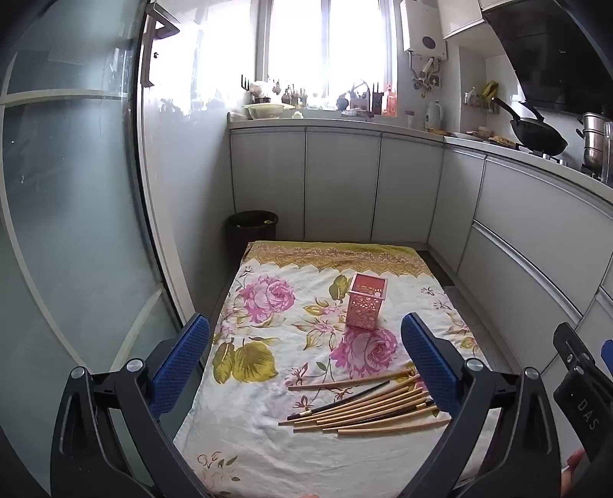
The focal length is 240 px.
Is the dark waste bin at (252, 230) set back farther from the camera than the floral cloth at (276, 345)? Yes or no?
Yes.

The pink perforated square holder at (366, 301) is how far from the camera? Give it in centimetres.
46.4 cm.

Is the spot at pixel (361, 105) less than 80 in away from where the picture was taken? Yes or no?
Yes.

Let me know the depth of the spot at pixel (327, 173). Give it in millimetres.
1195 mm.

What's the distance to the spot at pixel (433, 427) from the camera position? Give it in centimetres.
27.0 cm.

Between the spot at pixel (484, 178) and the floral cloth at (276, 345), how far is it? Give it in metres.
1.059 m.

